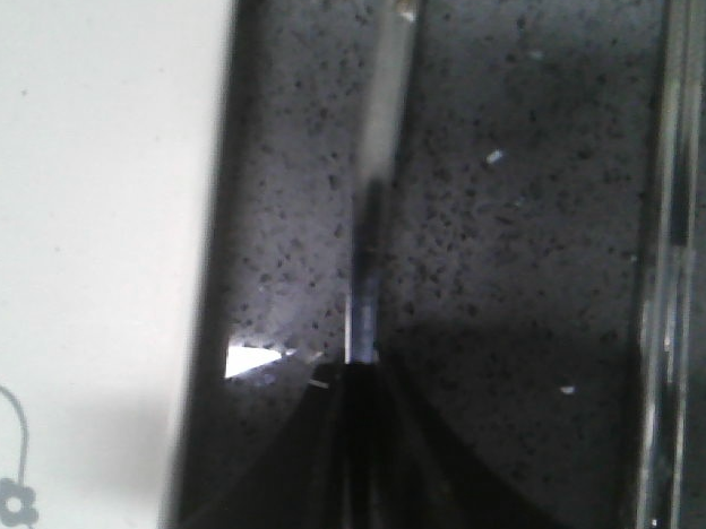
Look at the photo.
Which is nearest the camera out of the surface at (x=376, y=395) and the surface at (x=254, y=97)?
The surface at (x=376, y=395)

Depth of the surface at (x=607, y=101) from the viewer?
About 12 cm

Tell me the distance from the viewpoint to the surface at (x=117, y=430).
About 13 cm

